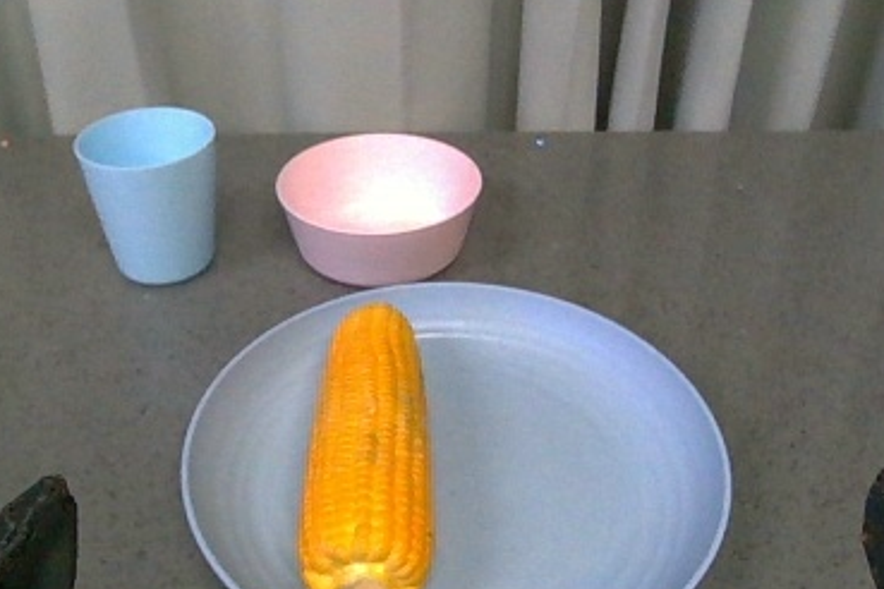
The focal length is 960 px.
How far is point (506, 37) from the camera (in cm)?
70.0
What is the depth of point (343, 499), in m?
0.35
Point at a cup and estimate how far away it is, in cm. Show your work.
Pixel: (152, 199)
Edge pixels: (144, 108), (144, 283)
Size in pixels = 283 − 108 = 175 px
Real size ≈ 10.1 cm
Depth = focal length × real size ÷ size in pixels = 960 × 10.1 ÷ 175 = 55.4 cm
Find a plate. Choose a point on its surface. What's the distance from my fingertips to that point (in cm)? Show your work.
Where the fingertips would meet: at (463, 498), depth ≈ 10.0 cm
Plate: at (576, 446), depth ≈ 42.5 cm
Ahead = object depth − fingertip depth = 42.5 − 10.0 = 32.5 cm
Right of the fingertips ≈ 7.6 cm
Down from the fingertips ≈ 5.0 cm
Distance = √(ahead² + right² + down²) = √(32.5² + 7.6² + 5.0²) = 33.7 cm
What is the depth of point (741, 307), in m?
0.52
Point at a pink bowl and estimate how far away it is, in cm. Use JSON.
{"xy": [379, 202], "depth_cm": 59.9}
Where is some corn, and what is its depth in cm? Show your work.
Pixel: (365, 525)
Edge pixels: (307, 458), (430, 458)
Size in pixels = 430 − 307 = 123 px
Real size ≈ 4.7 cm
Depth = focal length × real size ÷ size in pixels = 960 × 4.7 ÷ 123 = 36.7 cm
